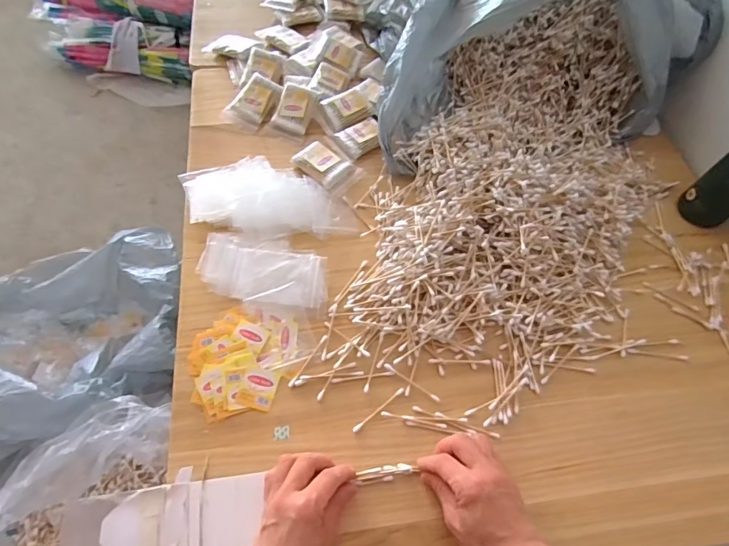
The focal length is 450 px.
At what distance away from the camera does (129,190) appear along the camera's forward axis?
120.9 cm

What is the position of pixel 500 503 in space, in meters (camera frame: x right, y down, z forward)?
(0.112, 0.191, 0.385)

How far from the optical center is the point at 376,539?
430 millimetres

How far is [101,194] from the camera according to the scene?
1.19 meters

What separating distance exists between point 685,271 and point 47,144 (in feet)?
5.04

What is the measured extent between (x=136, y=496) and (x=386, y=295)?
31.9 centimetres

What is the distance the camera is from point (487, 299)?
0.53 meters

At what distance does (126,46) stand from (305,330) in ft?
4.34

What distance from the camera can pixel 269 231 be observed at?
22.01 inches

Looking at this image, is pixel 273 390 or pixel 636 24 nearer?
pixel 273 390

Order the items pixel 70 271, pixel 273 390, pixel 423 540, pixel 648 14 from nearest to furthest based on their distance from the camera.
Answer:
pixel 423 540 → pixel 273 390 → pixel 648 14 → pixel 70 271

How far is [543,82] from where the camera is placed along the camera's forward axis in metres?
0.71

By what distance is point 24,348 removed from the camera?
3.094 feet

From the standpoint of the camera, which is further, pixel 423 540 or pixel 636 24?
pixel 636 24

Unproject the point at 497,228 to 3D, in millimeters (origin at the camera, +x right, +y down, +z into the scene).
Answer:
(167, -57, 575)

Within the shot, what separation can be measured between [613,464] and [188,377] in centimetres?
44.7

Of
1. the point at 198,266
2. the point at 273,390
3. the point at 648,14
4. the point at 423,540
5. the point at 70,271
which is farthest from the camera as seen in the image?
the point at 70,271

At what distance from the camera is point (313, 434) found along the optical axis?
1.546ft

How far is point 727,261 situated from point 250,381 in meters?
0.60

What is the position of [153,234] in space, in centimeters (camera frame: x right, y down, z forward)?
(-44.4, -8.1, 93.5)

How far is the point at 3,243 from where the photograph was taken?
46.08 inches

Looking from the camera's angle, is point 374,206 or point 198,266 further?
point 374,206

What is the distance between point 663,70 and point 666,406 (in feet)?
1.47
